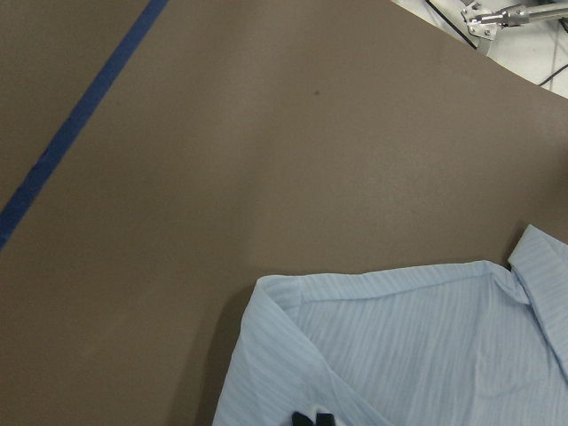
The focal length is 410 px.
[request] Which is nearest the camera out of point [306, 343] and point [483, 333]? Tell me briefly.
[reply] That's point [306, 343].
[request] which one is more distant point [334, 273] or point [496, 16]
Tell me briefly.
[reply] I'd go with point [496, 16].
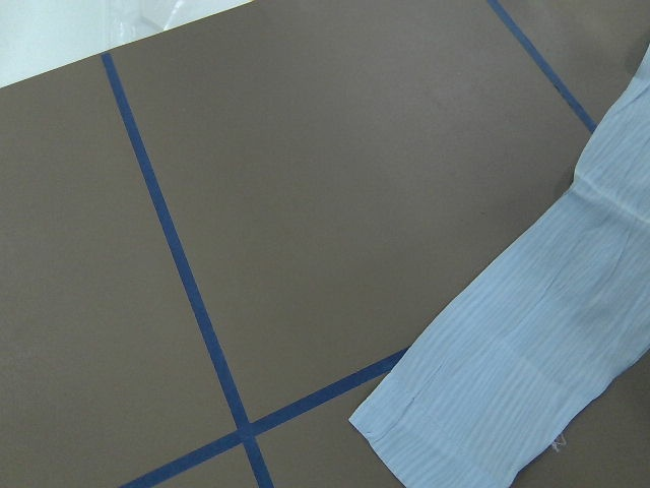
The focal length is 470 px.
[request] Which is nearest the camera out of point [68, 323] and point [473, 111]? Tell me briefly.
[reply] That's point [68, 323].
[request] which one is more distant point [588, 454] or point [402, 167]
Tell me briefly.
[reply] I'd go with point [402, 167].
